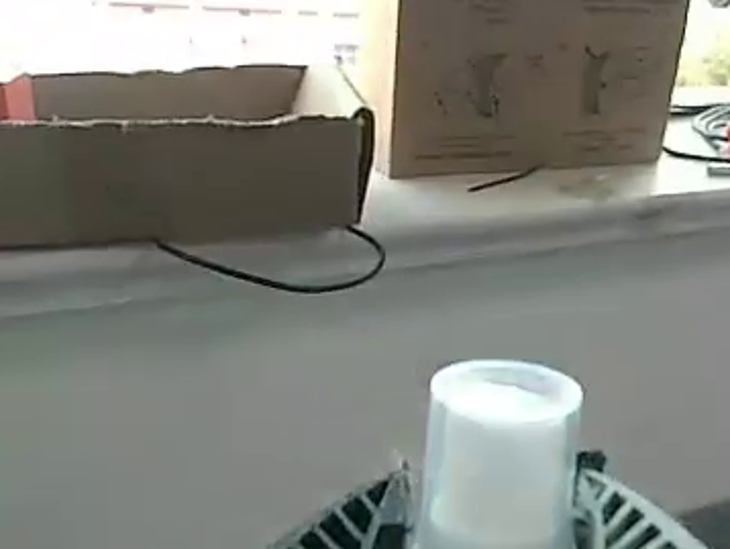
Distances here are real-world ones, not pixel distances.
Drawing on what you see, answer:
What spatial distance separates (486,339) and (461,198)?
9.2 cm

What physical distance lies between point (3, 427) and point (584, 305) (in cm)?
32.6

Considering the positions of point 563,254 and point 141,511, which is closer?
point 141,511

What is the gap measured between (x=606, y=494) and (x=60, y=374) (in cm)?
37.3

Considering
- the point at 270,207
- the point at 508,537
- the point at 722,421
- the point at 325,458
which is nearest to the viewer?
the point at 508,537

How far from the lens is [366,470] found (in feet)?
1.748

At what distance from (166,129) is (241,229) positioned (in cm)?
5.3

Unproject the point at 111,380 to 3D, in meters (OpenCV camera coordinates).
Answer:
(-0.122, 0.052, 0.456)

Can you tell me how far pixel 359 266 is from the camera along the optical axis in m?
0.422

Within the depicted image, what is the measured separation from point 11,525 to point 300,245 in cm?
20.4

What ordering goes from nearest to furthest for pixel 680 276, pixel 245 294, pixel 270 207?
pixel 270 207, pixel 245 294, pixel 680 276

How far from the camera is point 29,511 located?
46.2 cm

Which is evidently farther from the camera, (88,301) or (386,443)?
(386,443)

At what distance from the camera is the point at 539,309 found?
54.2 cm

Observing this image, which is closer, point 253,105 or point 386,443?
point 253,105

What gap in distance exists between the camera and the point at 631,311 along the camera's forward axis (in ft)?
1.877

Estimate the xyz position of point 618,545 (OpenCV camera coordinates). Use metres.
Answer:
(0.030, 0.032, 0.106)

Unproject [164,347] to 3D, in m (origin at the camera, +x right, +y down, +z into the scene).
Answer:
(-0.098, 0.036, 0.461)

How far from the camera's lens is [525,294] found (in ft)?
1.754

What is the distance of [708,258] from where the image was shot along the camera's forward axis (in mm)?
582

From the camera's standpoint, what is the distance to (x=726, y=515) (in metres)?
0.662

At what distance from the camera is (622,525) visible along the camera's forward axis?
0.360ft

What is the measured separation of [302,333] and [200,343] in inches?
2.08
